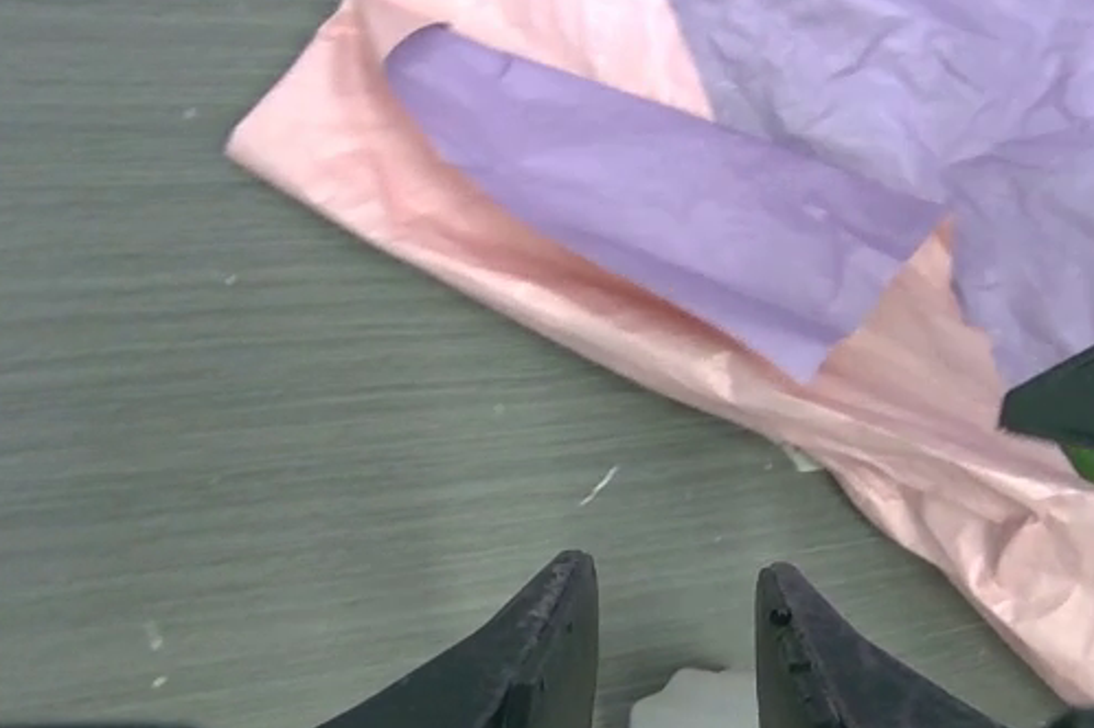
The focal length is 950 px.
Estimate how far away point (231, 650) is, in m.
0.368
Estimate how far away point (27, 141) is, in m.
0.367
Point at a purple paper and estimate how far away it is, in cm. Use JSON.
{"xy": [766, 240], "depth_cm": 41.4}
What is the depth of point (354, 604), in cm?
38.5
